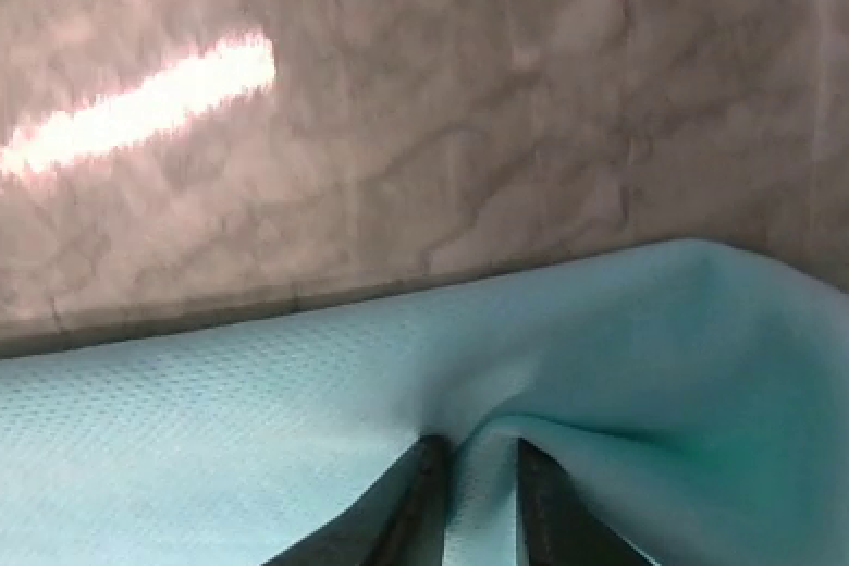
the teal fabric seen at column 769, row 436 lateral position vs fingertips: right by 0.04 m
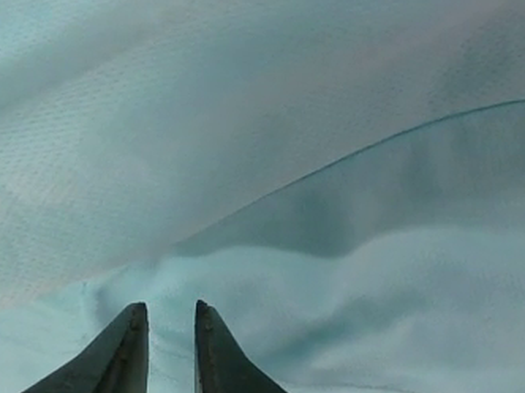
the teal fabric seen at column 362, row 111 lateral position vs fingertips: right by 0.04 m
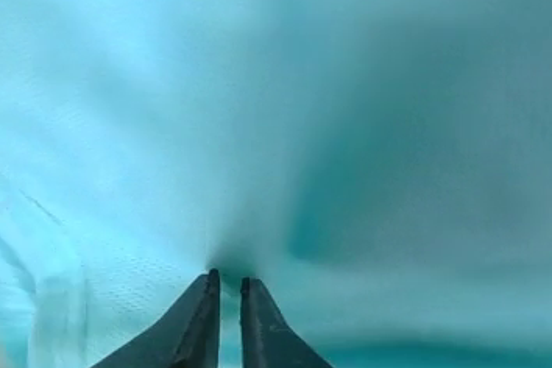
the teal fabric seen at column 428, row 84 lateral position vs fingertips: right by 0.04 m
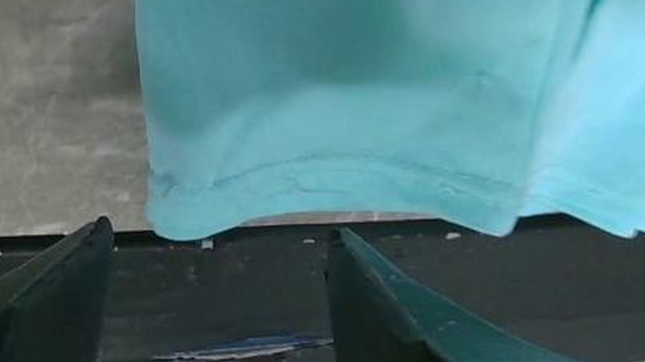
the teal fabric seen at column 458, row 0 lateral position vs fingertips: right by 0.07 m
